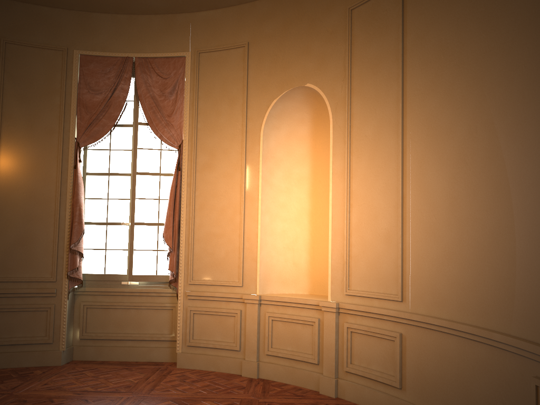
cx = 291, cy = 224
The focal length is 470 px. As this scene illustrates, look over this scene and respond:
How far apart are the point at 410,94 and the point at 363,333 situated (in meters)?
2.12

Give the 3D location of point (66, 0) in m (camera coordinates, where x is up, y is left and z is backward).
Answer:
(2.62, 2.64, -5.48)

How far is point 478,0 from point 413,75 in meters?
0.79

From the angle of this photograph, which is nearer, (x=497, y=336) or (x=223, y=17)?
(x=497, y=336)

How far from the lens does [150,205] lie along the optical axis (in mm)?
5764

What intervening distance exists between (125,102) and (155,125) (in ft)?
1.69

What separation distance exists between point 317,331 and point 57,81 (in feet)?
13.9

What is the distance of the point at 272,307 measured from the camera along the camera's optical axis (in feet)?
16.6

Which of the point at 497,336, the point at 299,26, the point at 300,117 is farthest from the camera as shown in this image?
the point at 300,117

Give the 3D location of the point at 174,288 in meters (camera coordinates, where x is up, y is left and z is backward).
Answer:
(-0.79, 1.44, -5.75)

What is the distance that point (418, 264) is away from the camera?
3734 mm

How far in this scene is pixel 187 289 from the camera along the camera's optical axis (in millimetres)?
5483

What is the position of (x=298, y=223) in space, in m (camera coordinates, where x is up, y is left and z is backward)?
(0.00, -0.08, -5.40)

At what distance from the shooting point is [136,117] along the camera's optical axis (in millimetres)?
5780

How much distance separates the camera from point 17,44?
18.0 feet

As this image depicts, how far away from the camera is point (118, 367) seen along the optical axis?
538cm

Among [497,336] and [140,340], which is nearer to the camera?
[497,336]

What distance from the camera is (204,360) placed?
5.33 m

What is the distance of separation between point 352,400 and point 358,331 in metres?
0.63

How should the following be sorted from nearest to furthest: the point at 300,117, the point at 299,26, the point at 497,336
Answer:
the point at 497,336 < the point at 299,26 < the point at 300,117

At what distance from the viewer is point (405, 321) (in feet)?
12.5

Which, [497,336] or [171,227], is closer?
[497,336]

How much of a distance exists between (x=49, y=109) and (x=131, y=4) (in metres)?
1.58
